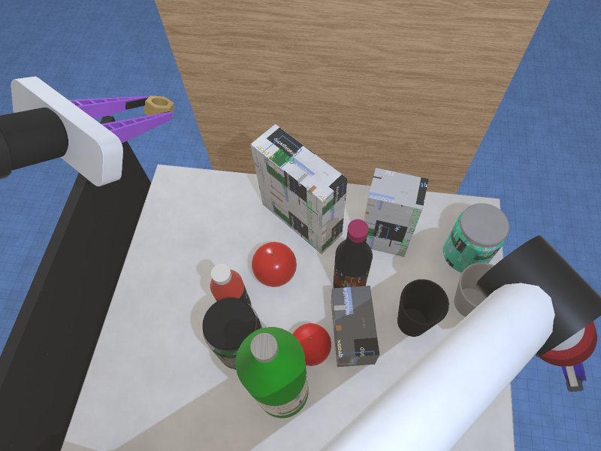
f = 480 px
Could you estimate how far the box near (394, 210) is from the camera?
Roughly 777 mm.
Could you estimate how far the jar near (475, 236) is from the camera?
Roughly 790 mm.
Could you estimate how far the nut near (158, 105) is from the camera?
Roughly 609 mm.
